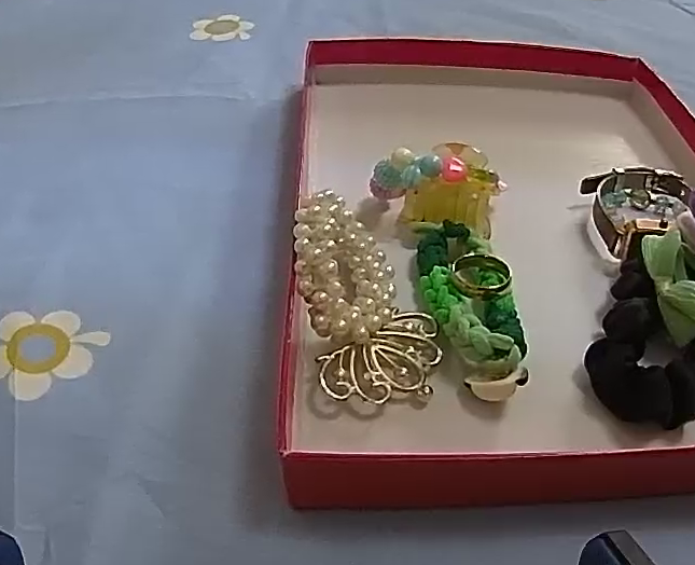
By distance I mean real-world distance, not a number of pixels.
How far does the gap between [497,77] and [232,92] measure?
0.531 ft

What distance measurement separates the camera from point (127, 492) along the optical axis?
7.65 inches

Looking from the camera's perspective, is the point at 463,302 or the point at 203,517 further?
the point at 463,302

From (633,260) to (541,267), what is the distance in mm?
40

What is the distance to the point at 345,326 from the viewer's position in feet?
0.74

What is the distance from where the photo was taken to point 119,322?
0.811ft

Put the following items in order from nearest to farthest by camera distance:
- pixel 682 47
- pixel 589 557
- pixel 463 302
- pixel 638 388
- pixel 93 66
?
1. pixel 589 557
2. pixel 638 388
3. pixel 463 302
4. pixel 93 66
5. pixel 682 47

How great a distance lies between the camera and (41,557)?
0.578ft

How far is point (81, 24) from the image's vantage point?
0.48 m

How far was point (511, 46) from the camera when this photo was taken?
1.271 feet

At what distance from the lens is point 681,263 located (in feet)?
0.77

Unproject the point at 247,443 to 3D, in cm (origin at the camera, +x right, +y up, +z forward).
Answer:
(-3.2, -5.1, 20.8)

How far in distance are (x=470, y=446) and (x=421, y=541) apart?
0.125ft

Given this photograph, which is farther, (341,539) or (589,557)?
(341,539)

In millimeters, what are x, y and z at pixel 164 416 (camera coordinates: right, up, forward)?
(-62, -45, 216)

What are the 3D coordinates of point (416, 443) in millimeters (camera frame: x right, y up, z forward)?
(22, -51, 209)

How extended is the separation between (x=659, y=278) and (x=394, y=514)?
0.446 ft

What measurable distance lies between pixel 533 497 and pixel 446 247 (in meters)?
0.11

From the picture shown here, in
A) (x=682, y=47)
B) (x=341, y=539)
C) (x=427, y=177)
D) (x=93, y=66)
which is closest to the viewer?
(x=341, y=539)

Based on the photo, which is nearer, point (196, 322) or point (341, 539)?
point (341, 539)

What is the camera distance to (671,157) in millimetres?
346

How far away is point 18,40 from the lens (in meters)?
0.47

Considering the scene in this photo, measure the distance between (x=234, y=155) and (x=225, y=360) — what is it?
0.14 meters
